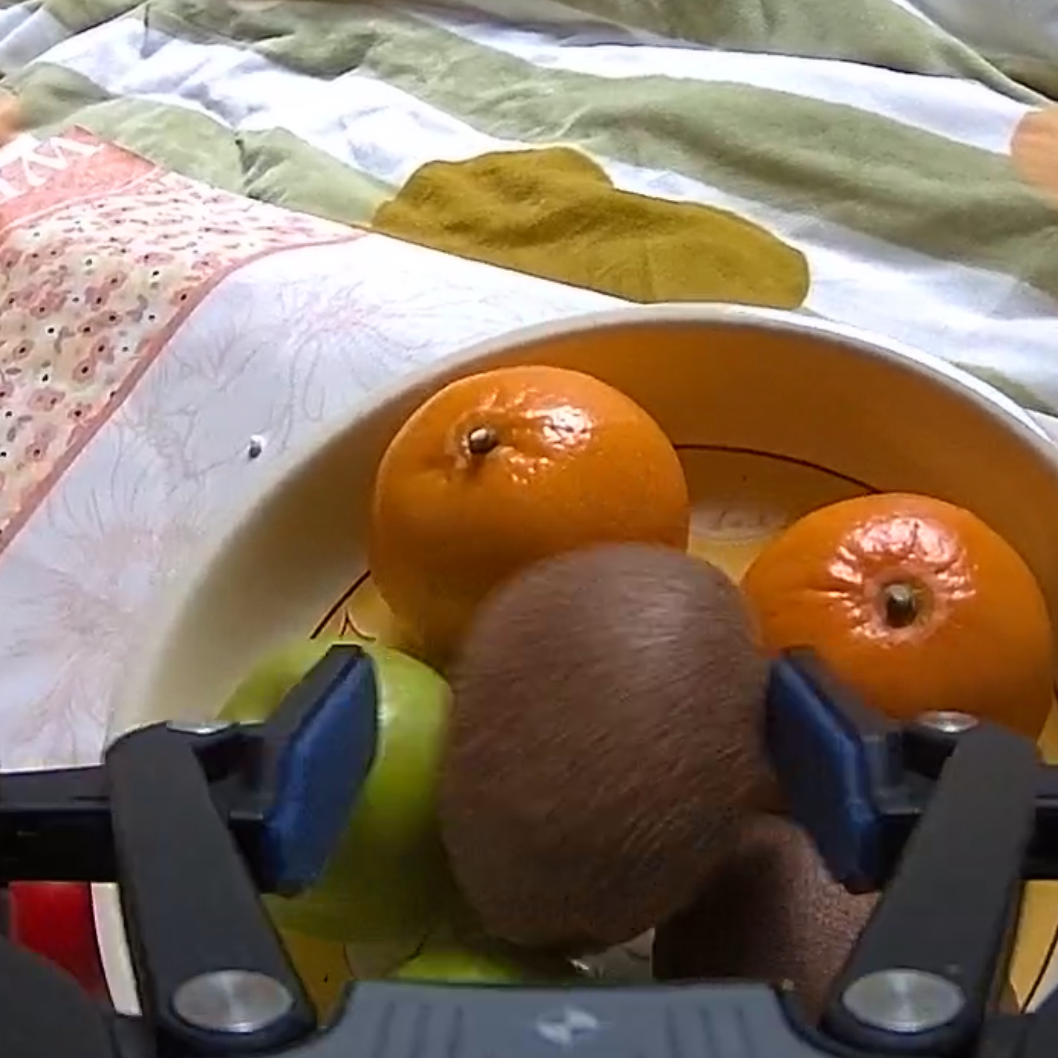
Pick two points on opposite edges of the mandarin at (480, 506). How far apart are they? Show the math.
Actual span: about 6.1 cm
Edge pixels: (369, 560), (655, 422)
Apparent span = sqrt((655 - 369)^2 + (560 - 422)^2) = 318 px
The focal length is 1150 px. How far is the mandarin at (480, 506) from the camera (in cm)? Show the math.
Depth = focal length * actual span / apparent span = 1150 * 6.1 / 318 = 22.1 cm
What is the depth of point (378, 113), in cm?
72.5
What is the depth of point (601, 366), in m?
0.251
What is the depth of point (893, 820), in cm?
9.3
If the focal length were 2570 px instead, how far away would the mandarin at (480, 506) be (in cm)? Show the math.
Depth = focal length * actual span / apparent span = 2570 * 6.1 / 318 = 49.3 cm
